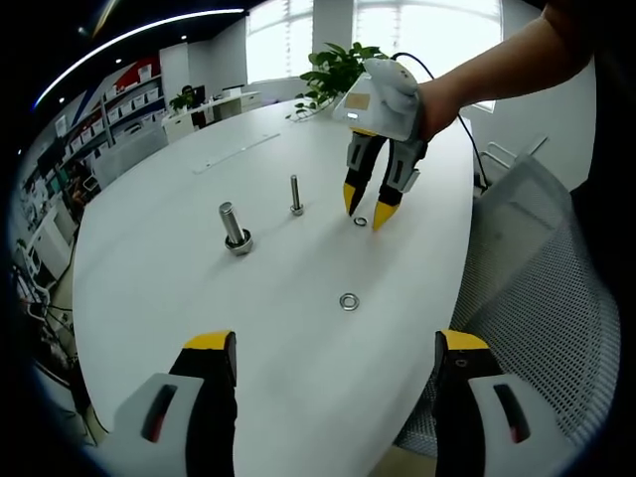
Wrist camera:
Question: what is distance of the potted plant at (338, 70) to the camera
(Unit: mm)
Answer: 668 millimetres

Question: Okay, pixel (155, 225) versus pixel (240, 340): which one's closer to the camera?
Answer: pixel (240, 340)

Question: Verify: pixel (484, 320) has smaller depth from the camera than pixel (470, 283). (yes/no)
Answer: yes

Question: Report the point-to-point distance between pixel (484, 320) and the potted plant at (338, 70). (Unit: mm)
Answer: 965 millimetres

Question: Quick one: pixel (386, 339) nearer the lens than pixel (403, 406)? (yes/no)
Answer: no

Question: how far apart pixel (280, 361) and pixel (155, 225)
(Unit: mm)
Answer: 344 millimetres

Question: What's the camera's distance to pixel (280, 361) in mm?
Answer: 164 millimetres

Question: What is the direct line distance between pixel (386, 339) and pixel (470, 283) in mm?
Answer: 148 millimetres

